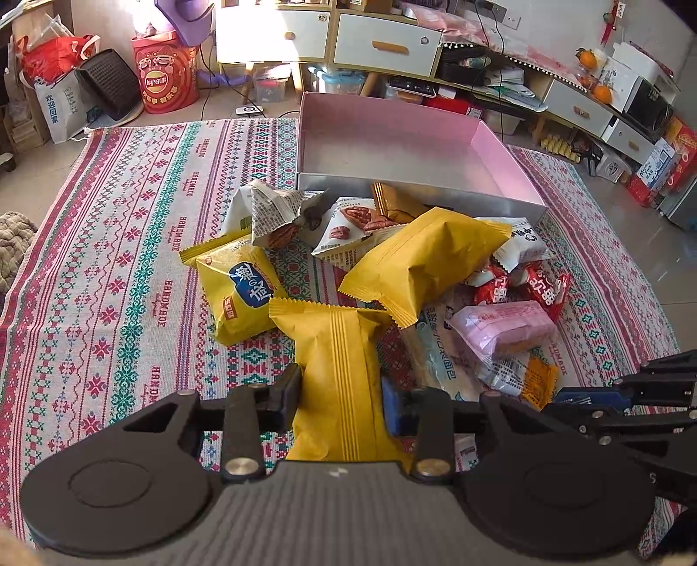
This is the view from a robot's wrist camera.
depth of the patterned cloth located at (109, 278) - 21.9 cm
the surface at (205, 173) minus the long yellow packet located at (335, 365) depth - 16.2 cm
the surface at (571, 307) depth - 26.3 cm
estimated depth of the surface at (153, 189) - 28.2 cm
